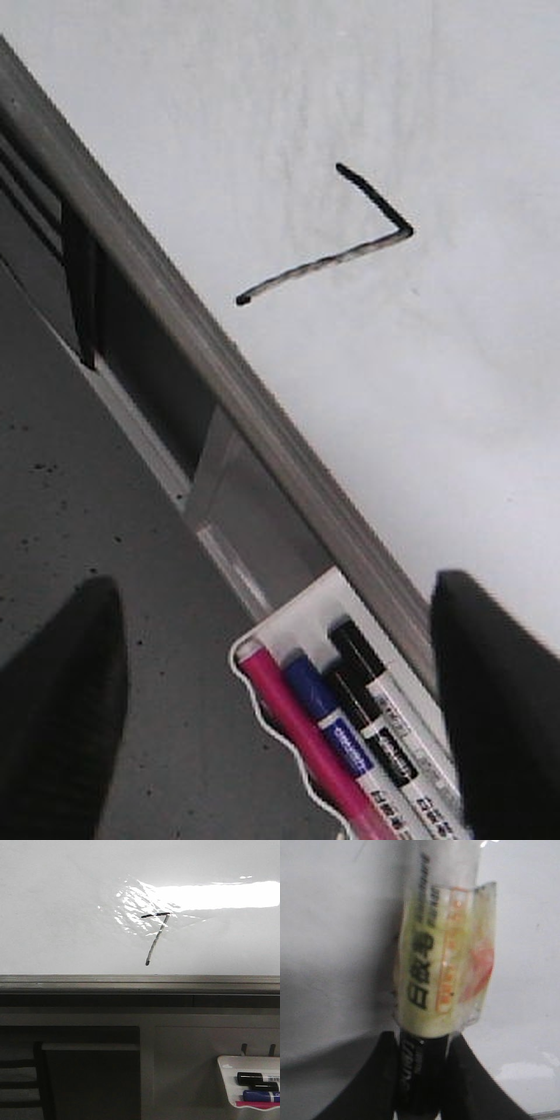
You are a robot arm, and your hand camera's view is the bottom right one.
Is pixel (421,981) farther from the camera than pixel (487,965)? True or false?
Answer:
false
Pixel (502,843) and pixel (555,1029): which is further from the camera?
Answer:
pixel (555,1029)
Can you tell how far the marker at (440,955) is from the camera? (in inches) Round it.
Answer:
3 inches
